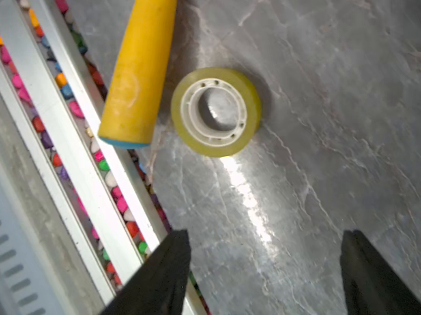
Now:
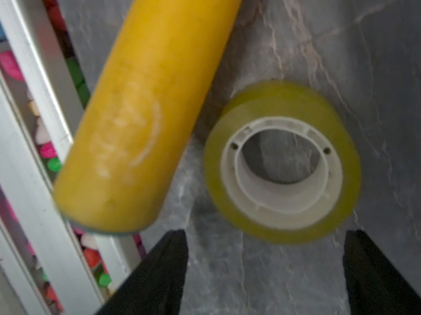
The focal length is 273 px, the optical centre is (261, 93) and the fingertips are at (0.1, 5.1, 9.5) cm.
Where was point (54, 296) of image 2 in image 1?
[113, 268]
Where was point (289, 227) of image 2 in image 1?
[226, 144]
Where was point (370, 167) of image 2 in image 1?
[277, 105]
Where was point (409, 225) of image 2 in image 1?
[316, 138]
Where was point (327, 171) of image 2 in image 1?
[239, 104]
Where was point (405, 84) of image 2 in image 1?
[277, 49]
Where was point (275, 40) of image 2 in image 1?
[202, 48]
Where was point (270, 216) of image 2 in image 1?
[217, 141]
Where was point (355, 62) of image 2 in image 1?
[246, 46]
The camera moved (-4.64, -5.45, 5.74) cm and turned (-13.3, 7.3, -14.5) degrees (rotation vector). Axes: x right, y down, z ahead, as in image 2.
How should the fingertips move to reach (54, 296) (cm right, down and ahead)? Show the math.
Match in image 1: (113, 268)
Lens distortion: small
Corrected for the turn = (113, 268) rotated by (13.3, -7.3, 14.5) degrees = (51, 156)
Shift in y = 156 − 296 = -140 px
Pixels from centre = 156 − 93 = 63 px
Depth = (focal length × move down − pixels from centre × move ahead) / shift = (273 × (-5.45) − 63 × 5.74) / (-140) = (-1487.85 − 361.62) / (-140) = -1849.47 / (-140) = 13.2 cm
Right of the camera ≈ -10.0 cm
Down from the camera ≈ 9.2 cm
Offset = (right, down, depth) − fingertips = (-10.0, 9.2, 13.2) − (0.1, 5.1, 9.5) = (-10.1, 4.1, 3.7) cm
Would closing now pinch that exact spot? no
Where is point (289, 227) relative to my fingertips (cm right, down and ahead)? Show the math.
Match in image 1: (226, 144)
Lens distortion: small
Corrected for the turn = (226, 144) rotated by (13.3, -7.3, 14.5) degrees = (187, 66)
Shift in y = 66 − 227 = -161 px
Pixels from centre = 66 − 93 = -27 px
Depth = (focal length × move down − pixels from centre × move ahead) / shift = (273 × (-5.45) − (-27) × 5.74) / (-161) = (-1487.85 − (-154.98)) / (-161) = -1332.87 / (-161) = 8.3 cm
Right of the camera ≈ 0.8 cm
Down from the camera ≈ 3.8 cm
Offset = (right, down, depth) − fingertips = (0.8, 3.8, 8.3) − (0.1, 5.1, 9.5) = (0.7, -1.3, -1.2) cm
Would closing now pinch that exact spot? maybe
